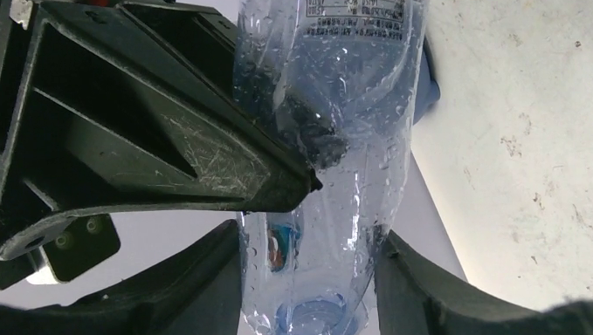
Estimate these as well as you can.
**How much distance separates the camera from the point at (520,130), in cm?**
about 40 centimetres

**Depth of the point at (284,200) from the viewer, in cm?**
about 10 centimetres

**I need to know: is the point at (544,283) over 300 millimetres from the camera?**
yep

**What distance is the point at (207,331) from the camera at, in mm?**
about 98 millimetres

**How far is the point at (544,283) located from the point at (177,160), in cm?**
about 51 centimetres

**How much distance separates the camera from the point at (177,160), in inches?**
about 4 inches

